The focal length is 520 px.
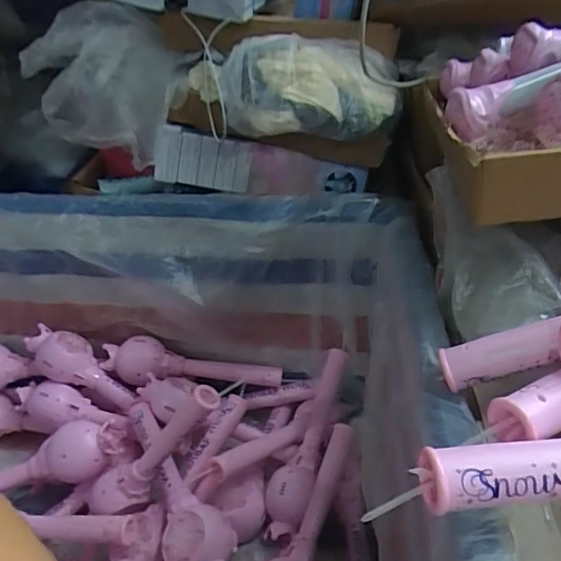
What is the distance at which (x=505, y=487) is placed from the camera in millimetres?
291

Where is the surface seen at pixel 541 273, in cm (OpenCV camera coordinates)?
(22.3, -0.6, 44.7)

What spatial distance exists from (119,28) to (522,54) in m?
0.547

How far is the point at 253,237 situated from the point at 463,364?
0.443 meters

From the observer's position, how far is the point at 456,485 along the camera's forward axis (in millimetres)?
292

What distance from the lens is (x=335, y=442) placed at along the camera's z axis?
79.6cm

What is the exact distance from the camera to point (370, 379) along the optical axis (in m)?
0.829

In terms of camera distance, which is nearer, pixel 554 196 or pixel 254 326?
pixel 554 196

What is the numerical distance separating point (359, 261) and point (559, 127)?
38.7cm

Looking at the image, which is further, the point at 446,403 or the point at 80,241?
the point at 80,241

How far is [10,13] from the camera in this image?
1.709 metres

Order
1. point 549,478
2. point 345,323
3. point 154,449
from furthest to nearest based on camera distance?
point 345,323
point 154,449
point 549,478

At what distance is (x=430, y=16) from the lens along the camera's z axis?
2.335ft

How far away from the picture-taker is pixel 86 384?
0.890 m

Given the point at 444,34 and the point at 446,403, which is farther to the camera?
the point at 444,34

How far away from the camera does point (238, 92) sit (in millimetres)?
710

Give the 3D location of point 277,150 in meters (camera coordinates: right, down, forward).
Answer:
(-0.005, -0.199, 0.800)

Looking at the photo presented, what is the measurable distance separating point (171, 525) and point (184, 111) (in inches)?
23.10

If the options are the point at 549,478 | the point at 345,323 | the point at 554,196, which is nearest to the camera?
the point at 549,478

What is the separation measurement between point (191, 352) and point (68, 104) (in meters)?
0.451

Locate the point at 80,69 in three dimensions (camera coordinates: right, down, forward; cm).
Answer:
(-30.5, -32.2, 79.8)

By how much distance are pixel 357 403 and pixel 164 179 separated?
50.9cm

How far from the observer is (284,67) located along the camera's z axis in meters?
0.679
